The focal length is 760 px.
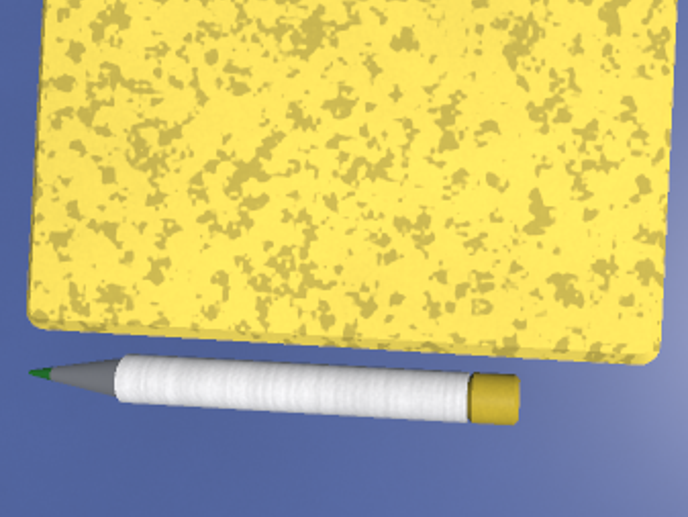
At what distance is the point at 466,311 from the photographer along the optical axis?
12.2cm

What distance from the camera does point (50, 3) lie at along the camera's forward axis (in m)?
0.138

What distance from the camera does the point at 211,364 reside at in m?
0.160

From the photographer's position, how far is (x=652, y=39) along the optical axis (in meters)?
0.115

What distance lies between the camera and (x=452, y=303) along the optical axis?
0.401 ft

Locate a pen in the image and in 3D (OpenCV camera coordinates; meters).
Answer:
(299,387), at (-0.008, 0.025, 0.154)

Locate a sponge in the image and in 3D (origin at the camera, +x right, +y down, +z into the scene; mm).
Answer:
[356, 137], at (2, -20, 126)

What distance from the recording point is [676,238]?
0.479 ft
